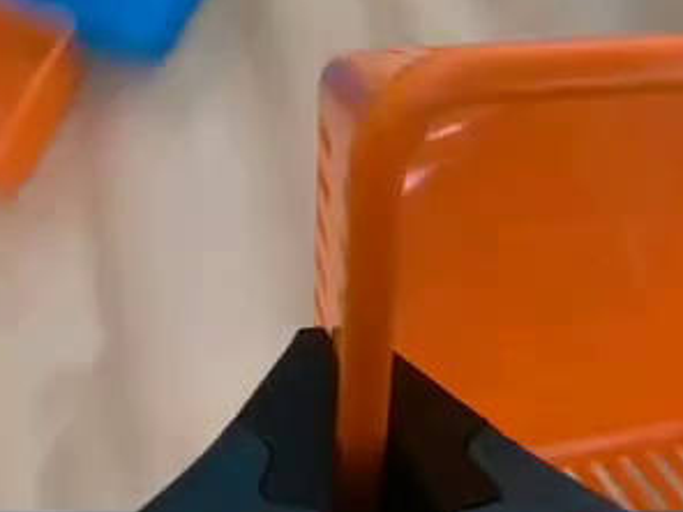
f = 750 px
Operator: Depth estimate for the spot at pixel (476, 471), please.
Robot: Approximately 66 mm.
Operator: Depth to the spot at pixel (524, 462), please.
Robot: Close to 68 mm.
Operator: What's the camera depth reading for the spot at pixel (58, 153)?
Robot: 461 mm or so.
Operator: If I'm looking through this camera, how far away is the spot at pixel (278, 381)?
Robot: 85 mm or so.
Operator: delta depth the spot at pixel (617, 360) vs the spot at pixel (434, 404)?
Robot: Roughly 99 mm.
